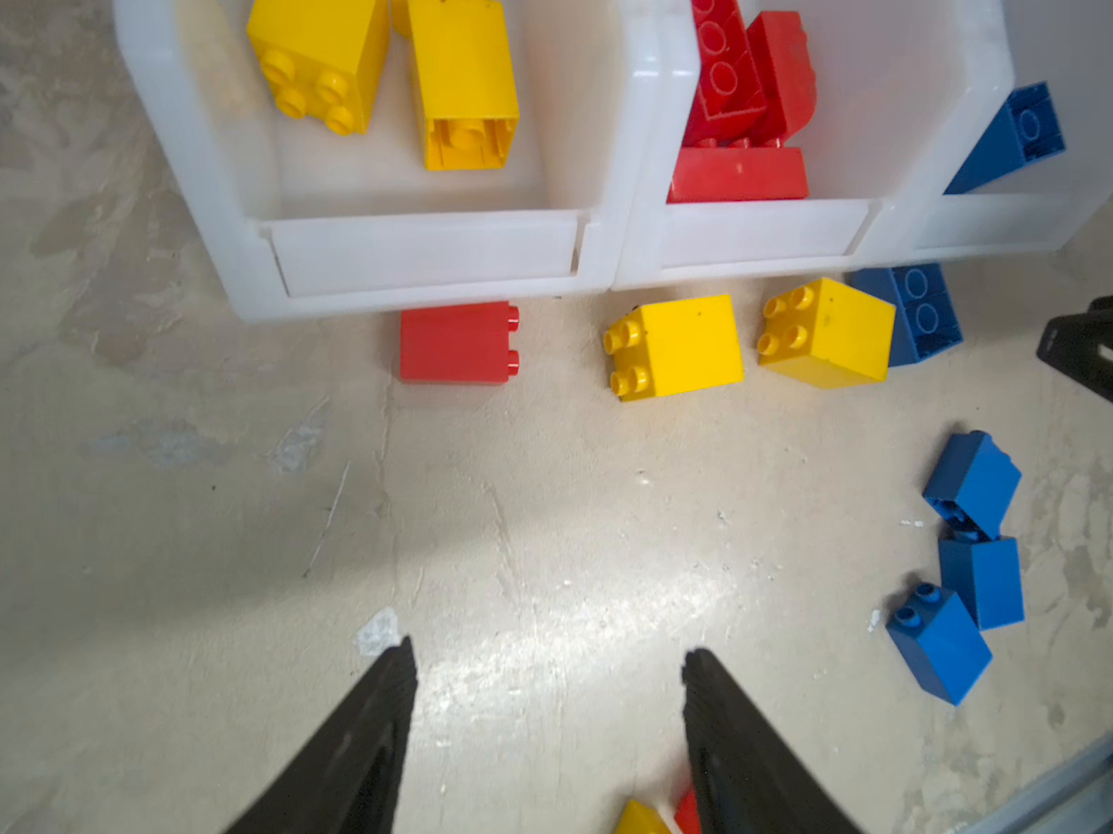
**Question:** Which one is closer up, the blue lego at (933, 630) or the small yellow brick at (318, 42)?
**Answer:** small yellow brick

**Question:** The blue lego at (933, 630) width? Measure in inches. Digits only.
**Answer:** 1.4

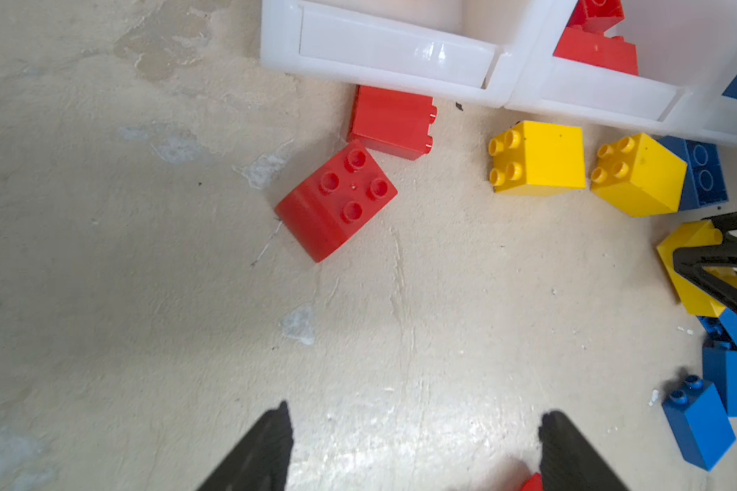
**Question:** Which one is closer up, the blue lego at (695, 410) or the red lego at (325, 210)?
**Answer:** red lego

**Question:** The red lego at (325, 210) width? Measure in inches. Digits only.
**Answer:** 1.2

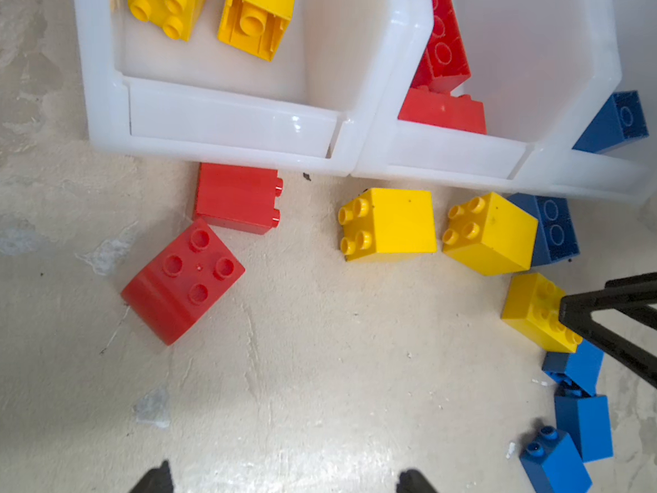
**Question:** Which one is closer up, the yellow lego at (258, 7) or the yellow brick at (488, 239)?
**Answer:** yellow lego

